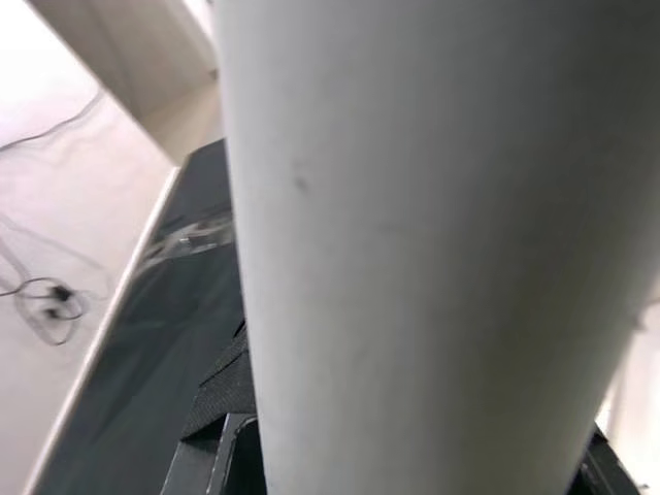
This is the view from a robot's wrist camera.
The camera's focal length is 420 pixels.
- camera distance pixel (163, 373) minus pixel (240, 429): 317 millimetres.
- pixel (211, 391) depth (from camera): 70 millimetres.
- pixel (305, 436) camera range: 60 millimetres.
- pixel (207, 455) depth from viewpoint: 63 millimetres.
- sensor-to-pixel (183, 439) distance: 65 millimetres.
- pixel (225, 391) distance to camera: 70 millimetres.
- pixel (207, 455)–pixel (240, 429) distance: 6 millimetres.
